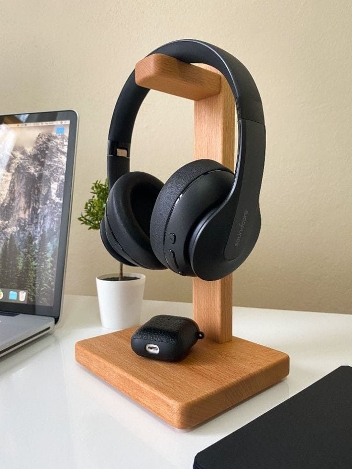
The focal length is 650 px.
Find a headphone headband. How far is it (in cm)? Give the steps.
Location: (245, 159)
Endpoints: (169, 43), (247, 255)
Size in the image = sqrt((247 - 169)**2 + (255 - 43)**2) = 226 px
Real size ~ 16.8 cm
Depth = focal length * real size / size in the image = 650 * 16.8 / 226 = 48.3 cm
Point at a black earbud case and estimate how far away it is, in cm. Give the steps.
Location: (166, 337)
Endpoints: (131, 344), (201, 332)
Size in the image = sqrt((201 - 131)**2 + (344 - 332)**2) = 71 px
Real size ~ 5.9 cm
Depth = focal length * real size / size in the image = 650 * 5.9 / 71 = 54.0 cm
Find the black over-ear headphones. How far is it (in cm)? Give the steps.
Location: (194, 192)
Endpoints: (169, 267), (219, 49)
Size in the image = sqrt((219 - 169)**2 + (267 - 49)**2) = 224 px
Real size ~ 16.7 cm
Depth = focal length * real size / size in the image = 650 * 16.7 / 224 = 48.5 cm
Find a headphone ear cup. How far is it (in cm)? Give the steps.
Location: (189, 212)
Endpoints: (159, 260), (211, 160)
Size in the image = sqrt((211 - 159)**2 + (260 - 160)**2) = 113 px
Real size ~ 8.4 cm
Depth = focal length * real size / size in the image = 650 * 8.4 / 113 = 48.3 cm
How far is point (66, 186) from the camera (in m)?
0.707
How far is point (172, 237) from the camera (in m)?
0.479
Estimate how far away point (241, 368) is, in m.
0.520
